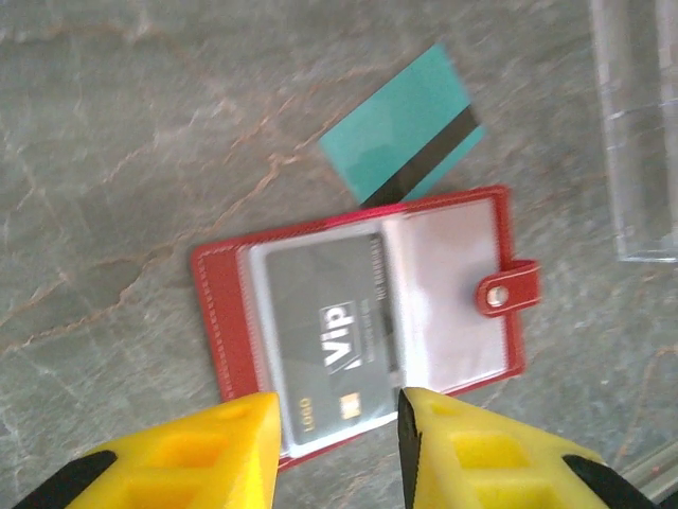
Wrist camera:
Input: Does the camera see the grey VIP card located at [328, 339] from a shorter distance than the holder located at [636, 127]? Answer in JSON.
Output: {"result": true}
Input: Is the point at [500, 233] or is the point at [655, 437] the farther one from the camera? Answer in JSON.
Output: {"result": "point at [655, 437]"}
Input: Say the depth of the point at [85, 252]. [cm] Answer in JSON.
Output: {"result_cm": 14.6}
